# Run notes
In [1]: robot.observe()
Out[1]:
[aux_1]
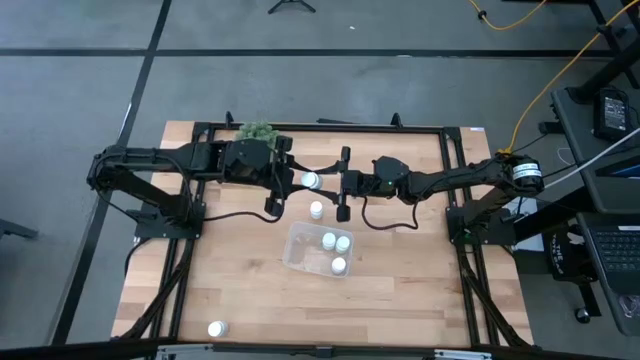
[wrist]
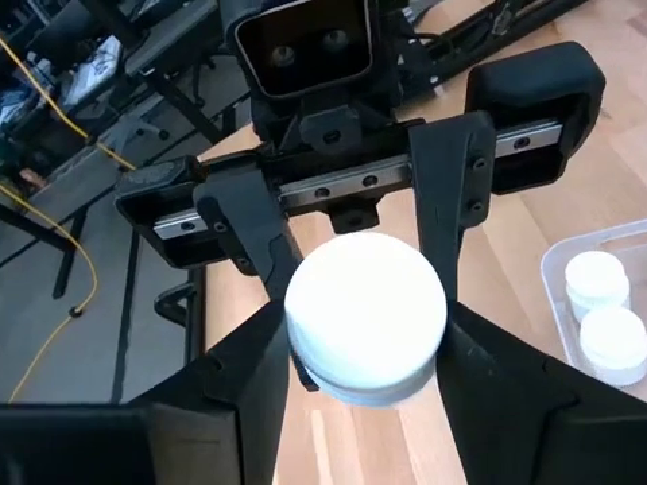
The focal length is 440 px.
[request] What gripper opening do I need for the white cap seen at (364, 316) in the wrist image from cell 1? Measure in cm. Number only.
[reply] 3.4
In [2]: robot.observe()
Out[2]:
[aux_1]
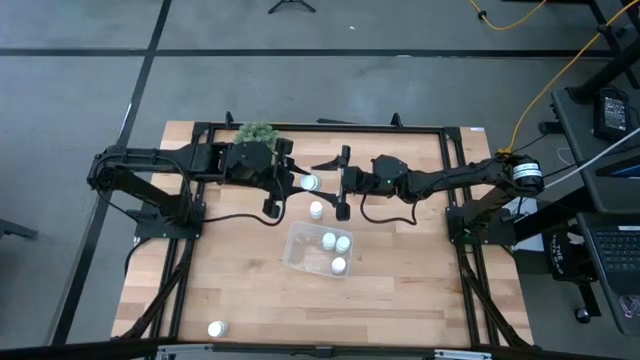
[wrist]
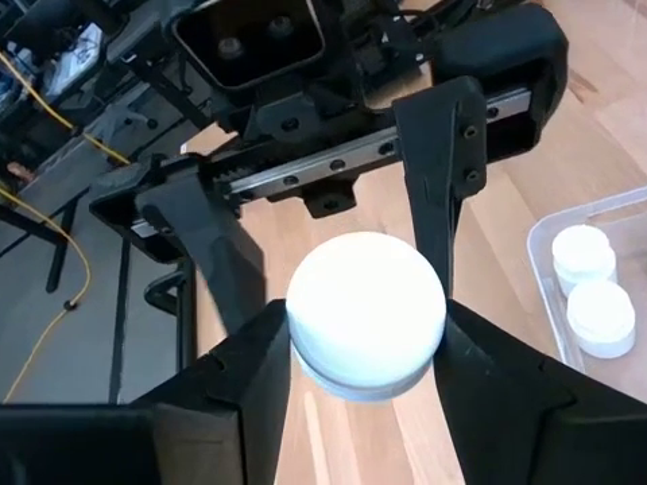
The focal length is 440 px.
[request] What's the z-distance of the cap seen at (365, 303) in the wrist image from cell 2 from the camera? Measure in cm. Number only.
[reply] 8.4
